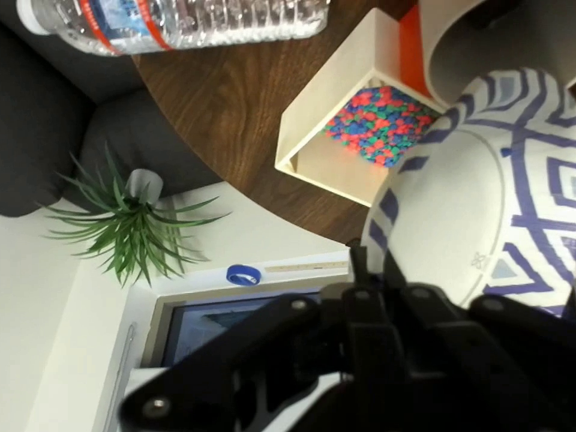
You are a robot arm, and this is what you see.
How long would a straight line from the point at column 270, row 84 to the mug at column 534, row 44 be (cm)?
About 20.7 cm apart.
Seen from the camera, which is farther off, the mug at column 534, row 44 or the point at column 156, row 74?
It would be the point at column 156, row 74.
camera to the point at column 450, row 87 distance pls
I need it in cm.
Maybe 23.3 cm.
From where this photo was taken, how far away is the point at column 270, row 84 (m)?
0.381 m, roughly.
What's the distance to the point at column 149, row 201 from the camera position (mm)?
1126 mm from the camera.
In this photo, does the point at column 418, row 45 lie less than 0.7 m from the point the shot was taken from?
Yes.
